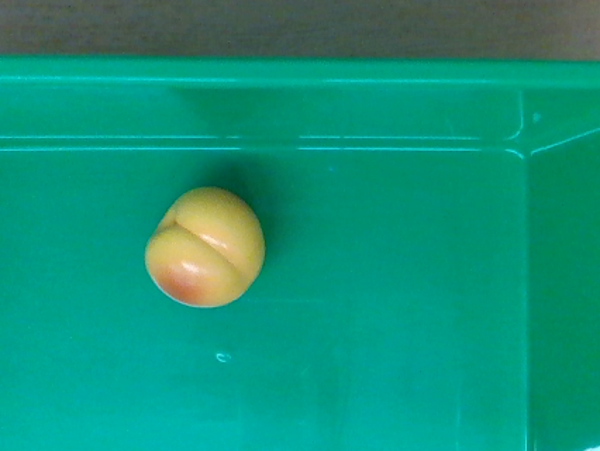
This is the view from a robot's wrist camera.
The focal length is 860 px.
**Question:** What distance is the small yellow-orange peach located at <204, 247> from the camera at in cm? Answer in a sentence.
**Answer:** The range from the camera to the small yellow-orange peach located at <204, 247> is 43.2 cm.

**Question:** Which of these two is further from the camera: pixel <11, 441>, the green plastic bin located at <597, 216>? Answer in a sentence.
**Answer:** Checking pixel <11, 441> against the green plastic bin located at <597, 216>, the farther from the camera turns out to be pixel <11, 441>.

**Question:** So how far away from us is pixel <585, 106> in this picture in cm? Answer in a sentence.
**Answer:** The distance between the lens and pixel <585, 106> is 38.5 cm.

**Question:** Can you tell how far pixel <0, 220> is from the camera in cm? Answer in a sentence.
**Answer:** The depth at pixel <0, 220> is 48.1 cm.

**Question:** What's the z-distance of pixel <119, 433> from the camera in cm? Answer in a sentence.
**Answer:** In camera coordinates, pixel <119, 433> has a depth of 48.7 cm.

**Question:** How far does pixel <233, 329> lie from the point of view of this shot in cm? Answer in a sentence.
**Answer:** The camera is separated from pixel <233, 329> by 48.5 cm.

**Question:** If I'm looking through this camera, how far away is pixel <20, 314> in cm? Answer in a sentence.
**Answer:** Pixel <20, 314> has a depth from the camera of 48.4 cm.

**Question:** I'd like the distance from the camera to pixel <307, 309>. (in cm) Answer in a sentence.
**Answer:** From the viewpoint of this photo, pixel <307, 309> is 48.5 cm away.

